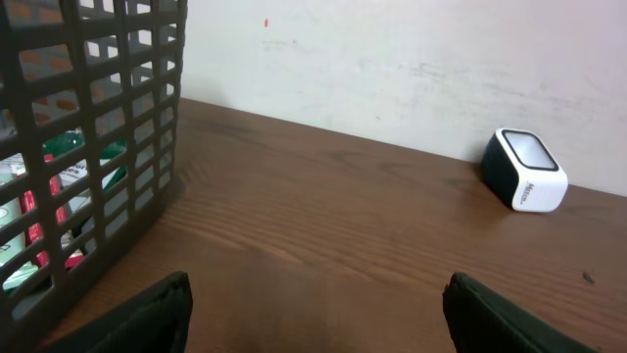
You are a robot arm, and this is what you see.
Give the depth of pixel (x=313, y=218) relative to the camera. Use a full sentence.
The estimated depth of pixel (x=313, y=218) from the camera is 15.3 inches.
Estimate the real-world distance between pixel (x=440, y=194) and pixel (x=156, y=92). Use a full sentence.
A string stretched from pixel (x=440, y=194) to pixel (x=156, y=92) would measure 16.0 inches.
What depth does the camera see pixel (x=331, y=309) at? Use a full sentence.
Pixel (x=331, y=309) sits 11.2 inches from the camera.
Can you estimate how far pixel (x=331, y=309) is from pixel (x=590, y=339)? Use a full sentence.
The distance of pixel (x=590, y=339) from pixel (x=331, y=309) is about 9.9 inches.
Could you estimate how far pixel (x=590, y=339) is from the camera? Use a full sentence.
The distance between the camera and pixel (x=590, y=339) comes out to 11.9 inches.
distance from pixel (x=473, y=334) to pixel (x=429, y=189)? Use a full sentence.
The 3D distance between pixel (x=473, y=334) and pixel (x=429, y=189) comes to 17.2 inches.
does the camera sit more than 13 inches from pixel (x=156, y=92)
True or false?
False.
